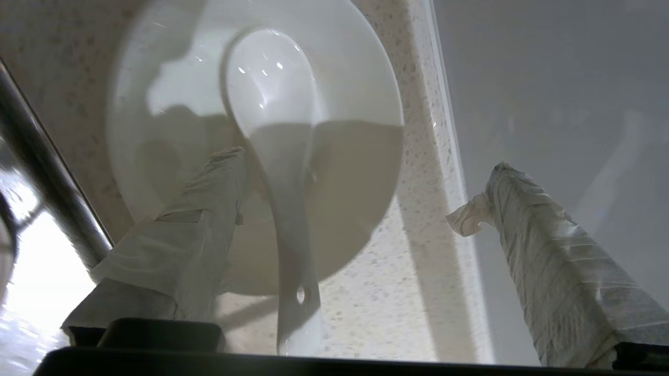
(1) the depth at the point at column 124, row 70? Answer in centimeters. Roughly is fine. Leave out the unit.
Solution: 13
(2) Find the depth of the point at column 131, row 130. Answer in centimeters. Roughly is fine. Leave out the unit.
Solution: 13
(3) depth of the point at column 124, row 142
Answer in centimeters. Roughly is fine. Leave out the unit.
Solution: 13
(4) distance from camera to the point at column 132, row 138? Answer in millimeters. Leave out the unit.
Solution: 131
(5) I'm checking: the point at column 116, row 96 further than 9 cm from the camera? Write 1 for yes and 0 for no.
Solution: 1
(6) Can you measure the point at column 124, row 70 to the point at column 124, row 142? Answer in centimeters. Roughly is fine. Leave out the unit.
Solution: 3
